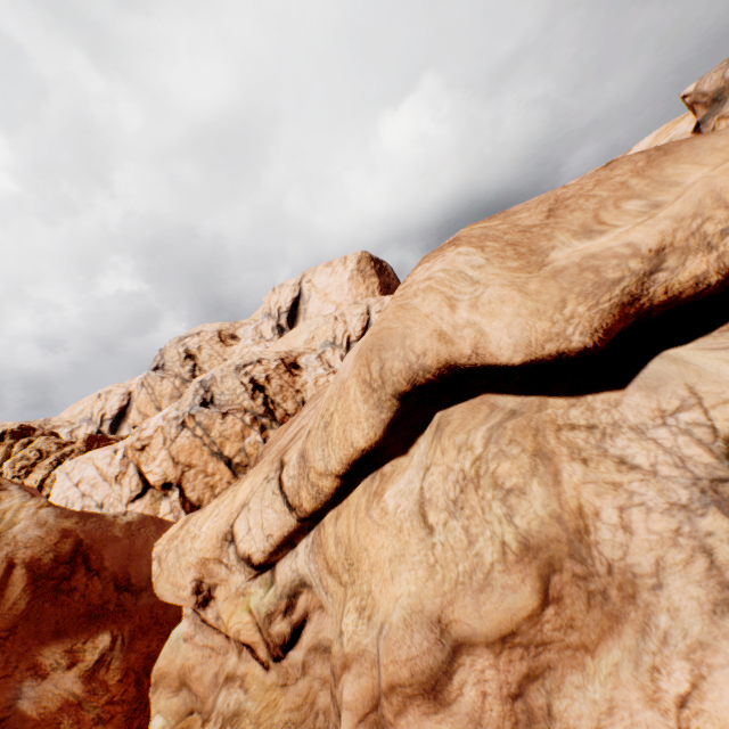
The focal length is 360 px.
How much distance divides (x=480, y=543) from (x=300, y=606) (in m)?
5.32

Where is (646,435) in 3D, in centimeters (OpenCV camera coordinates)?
(438, 111, 566)

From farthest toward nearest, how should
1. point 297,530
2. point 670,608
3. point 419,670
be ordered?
1. point 297,530
2. point 419,670
3. point 670,608

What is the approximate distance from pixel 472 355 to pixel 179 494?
3924cm

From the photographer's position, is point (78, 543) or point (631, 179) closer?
point (631, 179)

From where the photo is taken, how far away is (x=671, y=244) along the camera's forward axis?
5328mm

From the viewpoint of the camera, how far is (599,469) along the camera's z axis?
5645mm

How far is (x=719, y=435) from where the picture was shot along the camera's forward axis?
507 cm

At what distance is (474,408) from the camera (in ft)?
23.5

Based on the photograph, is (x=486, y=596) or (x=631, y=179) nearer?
(x=486, y=596)

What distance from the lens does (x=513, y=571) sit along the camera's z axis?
581 cm

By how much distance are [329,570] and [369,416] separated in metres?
3.67

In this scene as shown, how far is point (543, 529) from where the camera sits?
5582 millimetres

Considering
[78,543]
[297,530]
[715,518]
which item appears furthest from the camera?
[78,543]

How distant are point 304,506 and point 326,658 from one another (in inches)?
135

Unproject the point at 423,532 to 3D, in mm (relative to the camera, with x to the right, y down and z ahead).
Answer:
(1078, 3088, 6699)

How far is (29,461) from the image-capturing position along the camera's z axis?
53.4m

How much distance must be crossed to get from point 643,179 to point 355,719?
11281 mm

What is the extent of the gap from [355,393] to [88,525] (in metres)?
16.9

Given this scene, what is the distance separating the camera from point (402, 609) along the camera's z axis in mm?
6531

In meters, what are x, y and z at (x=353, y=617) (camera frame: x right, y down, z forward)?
(-0.21, 4.99, 7.18)

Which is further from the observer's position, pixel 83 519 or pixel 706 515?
pixel 83 519

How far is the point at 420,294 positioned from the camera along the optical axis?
24.2 feet
